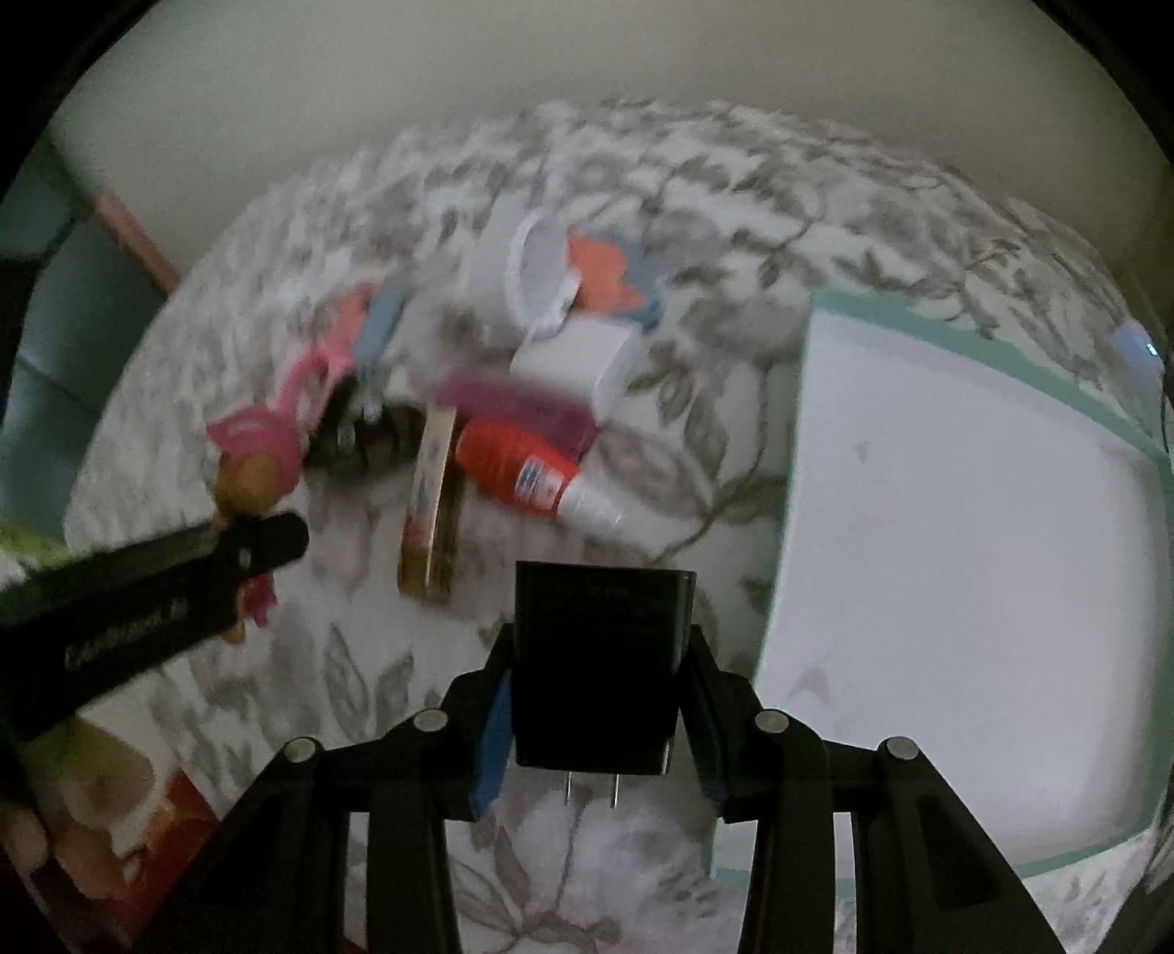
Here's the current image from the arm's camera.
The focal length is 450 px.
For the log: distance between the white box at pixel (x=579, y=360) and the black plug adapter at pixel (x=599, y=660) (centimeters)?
Approximately 12.3 cm
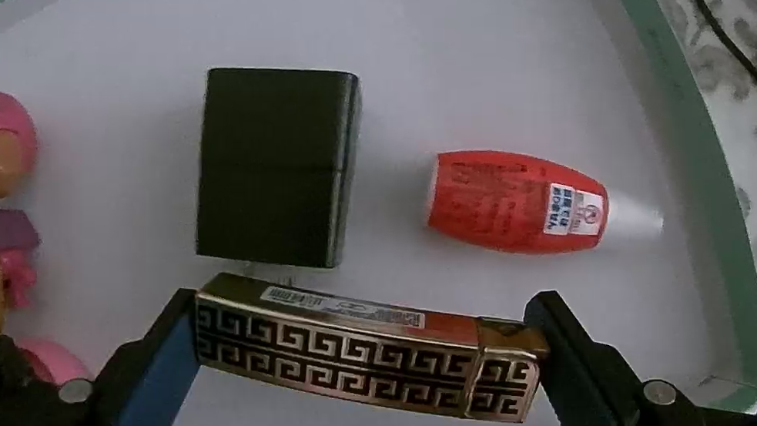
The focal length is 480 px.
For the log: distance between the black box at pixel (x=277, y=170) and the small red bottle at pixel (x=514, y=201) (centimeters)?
Approximately 6.4 cm
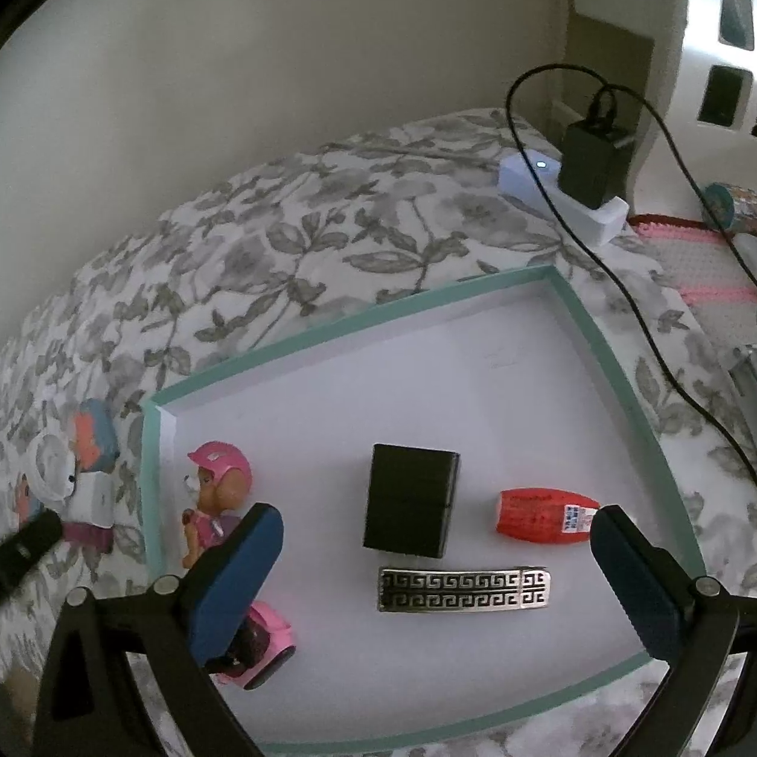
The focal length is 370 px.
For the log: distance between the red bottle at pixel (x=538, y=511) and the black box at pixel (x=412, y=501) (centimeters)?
Approximately 6.0 cm
